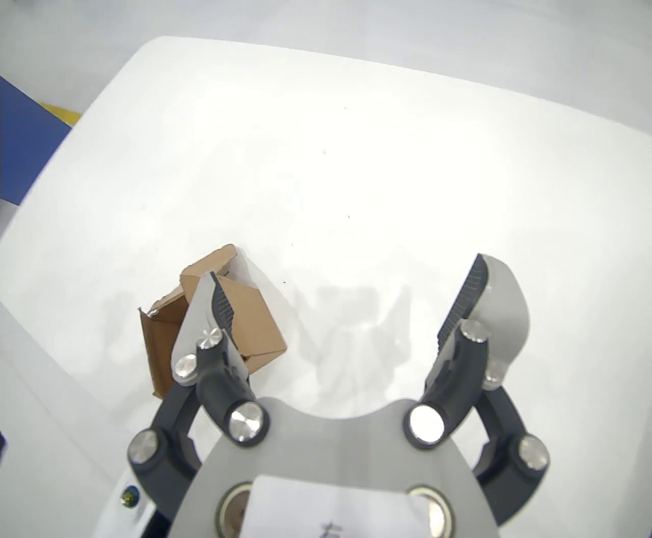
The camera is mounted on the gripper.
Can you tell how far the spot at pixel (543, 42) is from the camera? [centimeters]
Roughly 115.9 cm from the viewpoint.
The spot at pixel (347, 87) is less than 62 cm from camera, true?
yes
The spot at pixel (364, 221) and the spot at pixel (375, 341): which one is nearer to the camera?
That's the spot at pixel (375, 341).
